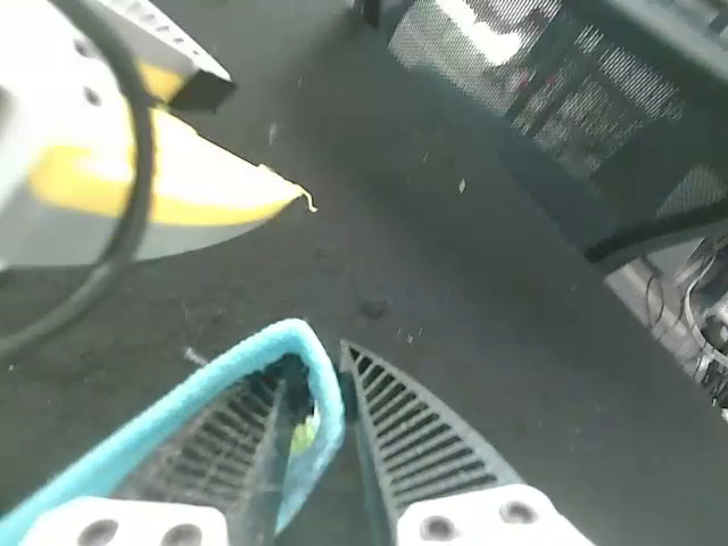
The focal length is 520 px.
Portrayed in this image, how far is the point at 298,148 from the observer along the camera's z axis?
429 millimetres

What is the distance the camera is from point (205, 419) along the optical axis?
0.322 feet

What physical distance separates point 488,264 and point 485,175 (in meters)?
0.094

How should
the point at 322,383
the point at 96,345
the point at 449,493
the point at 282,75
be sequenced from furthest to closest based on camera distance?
the point at 282,75 → the point at 96,345 → the point at 322,383 → the point at 449,493

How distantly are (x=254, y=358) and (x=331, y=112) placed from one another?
37.2 cm

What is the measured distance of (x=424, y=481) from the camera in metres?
0.088

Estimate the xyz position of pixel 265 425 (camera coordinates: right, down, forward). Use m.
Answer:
(-0.018, 0.031, 0.100)

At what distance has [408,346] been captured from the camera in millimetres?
373

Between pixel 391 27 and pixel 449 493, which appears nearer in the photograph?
pixel 449 493

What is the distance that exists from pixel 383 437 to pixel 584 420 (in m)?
0.340

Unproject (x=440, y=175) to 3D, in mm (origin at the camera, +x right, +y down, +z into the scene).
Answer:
(74, -82, 459)

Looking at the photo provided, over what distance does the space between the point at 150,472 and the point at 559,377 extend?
369mm

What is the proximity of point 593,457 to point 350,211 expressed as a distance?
0.256m

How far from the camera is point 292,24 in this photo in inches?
19.60

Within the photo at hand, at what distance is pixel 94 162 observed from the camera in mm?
87

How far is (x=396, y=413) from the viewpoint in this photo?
0.105 metres

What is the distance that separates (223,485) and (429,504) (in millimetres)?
33

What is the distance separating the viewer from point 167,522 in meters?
0.074

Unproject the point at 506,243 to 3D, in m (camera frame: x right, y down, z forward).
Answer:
(0.128, -0.020, 0.444)

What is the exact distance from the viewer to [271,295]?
0.361 m

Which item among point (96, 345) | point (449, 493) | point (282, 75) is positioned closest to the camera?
point (449, 493)

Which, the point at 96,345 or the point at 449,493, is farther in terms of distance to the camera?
the point at 96,345

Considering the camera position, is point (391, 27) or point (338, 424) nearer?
point (338, 424)
